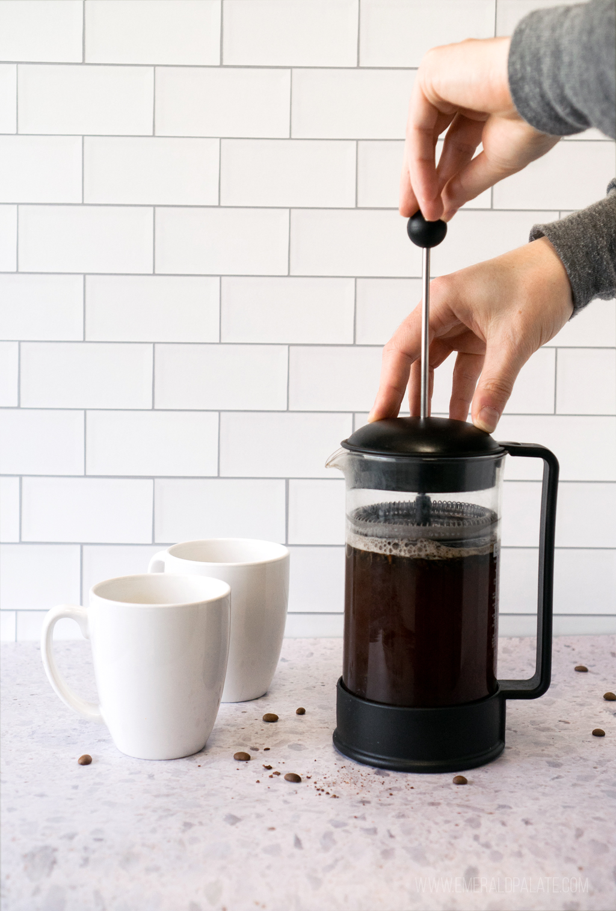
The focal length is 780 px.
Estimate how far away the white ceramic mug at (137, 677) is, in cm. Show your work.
Edges: (41, 659), (227, 659)
True size ~ 15.8 cm
Apparent size = 227 - 41 = 186 px
Depth = focal length * true size / apparent size = 780 * 15.8 / 186 = 66.3 cm
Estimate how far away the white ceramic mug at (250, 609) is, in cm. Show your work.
Edges: (224, 538), (224, 702)
True size ~ 16.8 cm
Apparent size = 702 - 538 = 164 px
Depth = focal length * true size / apparent size = 780 * 16.8 / 164 = 79.9 cm
